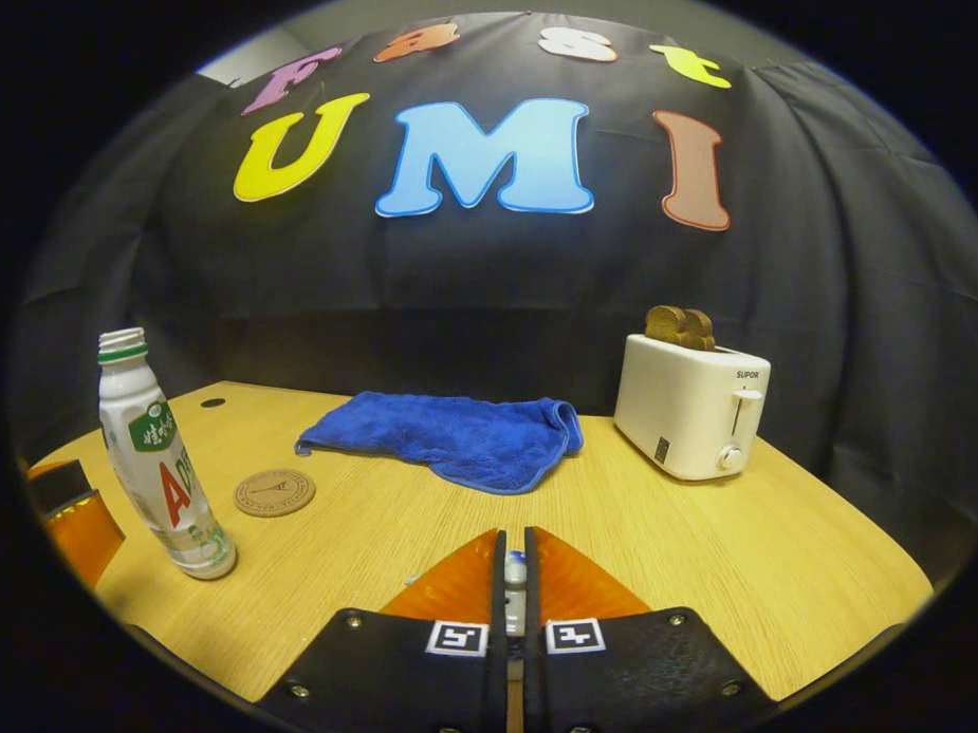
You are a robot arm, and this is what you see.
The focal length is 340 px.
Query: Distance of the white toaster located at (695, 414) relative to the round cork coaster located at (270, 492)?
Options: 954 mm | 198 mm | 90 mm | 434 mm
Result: 434 mm
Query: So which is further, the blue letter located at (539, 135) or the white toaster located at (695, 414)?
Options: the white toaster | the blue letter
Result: the blue letter
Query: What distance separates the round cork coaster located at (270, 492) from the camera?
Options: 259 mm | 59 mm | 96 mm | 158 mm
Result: 259 mm
